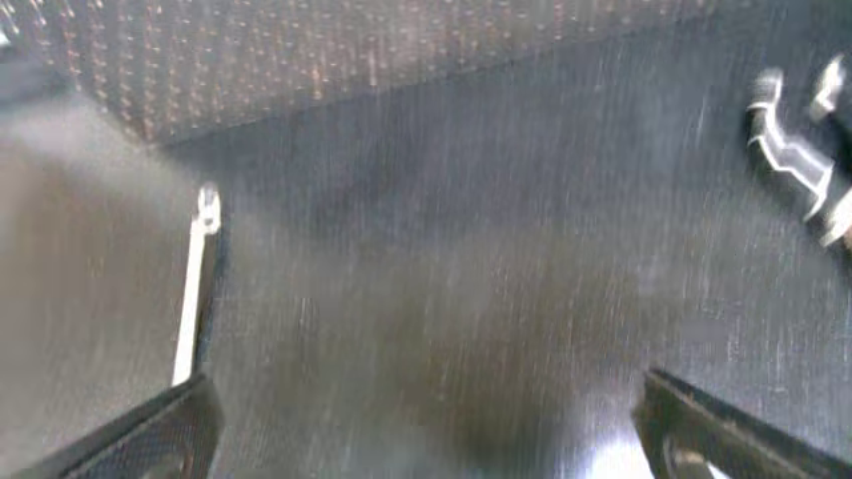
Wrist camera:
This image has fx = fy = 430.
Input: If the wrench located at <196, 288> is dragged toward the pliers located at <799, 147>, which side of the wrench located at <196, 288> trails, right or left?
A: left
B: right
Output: A: left
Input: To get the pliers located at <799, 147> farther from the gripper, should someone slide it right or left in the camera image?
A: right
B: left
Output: A: right
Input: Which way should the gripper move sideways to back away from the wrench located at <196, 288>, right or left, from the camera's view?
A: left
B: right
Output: B: right
